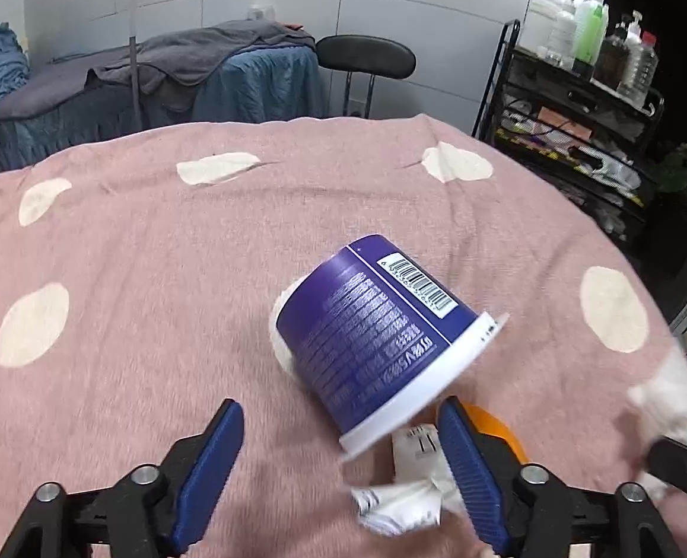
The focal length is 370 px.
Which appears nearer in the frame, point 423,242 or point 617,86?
point 423,242

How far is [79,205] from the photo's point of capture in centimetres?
25.3

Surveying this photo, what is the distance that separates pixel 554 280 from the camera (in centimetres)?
21.1

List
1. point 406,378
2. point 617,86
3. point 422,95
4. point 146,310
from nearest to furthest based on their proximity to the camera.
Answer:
point 406,378 < point 146,310 < point 617,86 < point 422,95

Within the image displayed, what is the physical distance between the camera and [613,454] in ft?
0.468

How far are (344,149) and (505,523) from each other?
289 mm

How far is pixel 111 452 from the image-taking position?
0.397 ft

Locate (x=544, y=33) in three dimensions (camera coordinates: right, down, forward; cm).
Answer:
(46.4, -58.8, 61.1)

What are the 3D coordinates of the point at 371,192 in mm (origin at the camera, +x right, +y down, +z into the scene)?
(20, -61, 250)

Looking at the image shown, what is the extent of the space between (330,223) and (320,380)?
12.0cm

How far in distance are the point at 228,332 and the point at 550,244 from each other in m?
0.217

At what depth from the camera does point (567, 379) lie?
18.3 centimetres

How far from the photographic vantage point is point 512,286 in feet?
0.692

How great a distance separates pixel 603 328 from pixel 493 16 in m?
1.129

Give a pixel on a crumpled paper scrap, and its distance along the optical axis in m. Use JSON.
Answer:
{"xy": [412, 498], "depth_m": 0.113}

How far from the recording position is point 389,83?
1131mm

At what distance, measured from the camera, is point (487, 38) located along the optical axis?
35.81 inches

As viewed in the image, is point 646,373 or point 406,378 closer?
point 406,378

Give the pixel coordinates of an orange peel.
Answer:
(501, 427)

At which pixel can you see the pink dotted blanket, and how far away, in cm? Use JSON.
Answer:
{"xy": [102, 386], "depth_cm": 14.4}

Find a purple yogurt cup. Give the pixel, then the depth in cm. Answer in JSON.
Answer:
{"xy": [375, 327], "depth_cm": 12.1}
